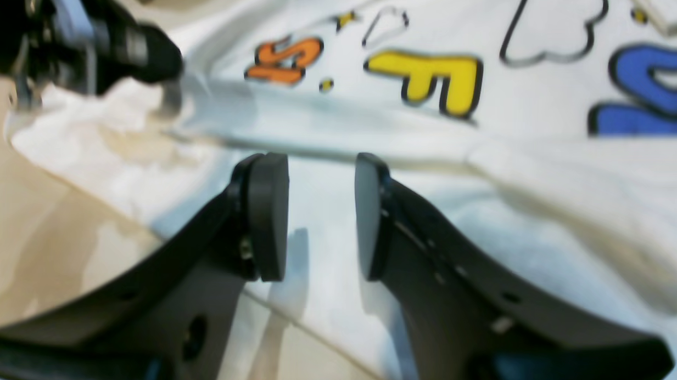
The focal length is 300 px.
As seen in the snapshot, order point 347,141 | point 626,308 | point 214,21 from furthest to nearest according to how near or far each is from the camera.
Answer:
point 214,21 → point 347,141 → point 626,308

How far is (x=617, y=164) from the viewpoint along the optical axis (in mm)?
137

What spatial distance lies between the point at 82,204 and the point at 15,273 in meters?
0.069

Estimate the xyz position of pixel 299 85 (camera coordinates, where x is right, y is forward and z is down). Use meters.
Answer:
(-0.029, 0.224, -0.078)

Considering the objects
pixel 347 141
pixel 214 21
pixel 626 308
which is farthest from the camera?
pixel 214 21

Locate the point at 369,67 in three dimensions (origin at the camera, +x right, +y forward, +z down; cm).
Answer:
(2.2, 21.3, -8.7)

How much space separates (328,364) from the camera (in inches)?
5.32

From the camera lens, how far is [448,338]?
0.065 meters

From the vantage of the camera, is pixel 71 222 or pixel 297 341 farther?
pixel 71 222

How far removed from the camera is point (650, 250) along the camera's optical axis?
4.59 inches

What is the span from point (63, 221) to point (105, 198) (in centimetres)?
4.2

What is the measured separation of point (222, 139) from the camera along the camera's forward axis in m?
0.219

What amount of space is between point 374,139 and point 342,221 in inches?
2.12

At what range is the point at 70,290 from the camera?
7.83 inches

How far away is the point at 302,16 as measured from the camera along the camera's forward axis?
10.37 inches

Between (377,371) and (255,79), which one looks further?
(255,79)

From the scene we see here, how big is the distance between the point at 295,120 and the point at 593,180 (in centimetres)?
16.7

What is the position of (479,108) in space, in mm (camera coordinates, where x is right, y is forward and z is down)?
(81, 173, -47)

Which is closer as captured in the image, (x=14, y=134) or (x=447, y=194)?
(x=447, y=194)

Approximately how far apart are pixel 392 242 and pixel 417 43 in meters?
0.175

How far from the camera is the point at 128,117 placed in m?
0.270

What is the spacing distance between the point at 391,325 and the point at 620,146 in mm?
137

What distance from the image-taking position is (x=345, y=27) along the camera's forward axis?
0.240m
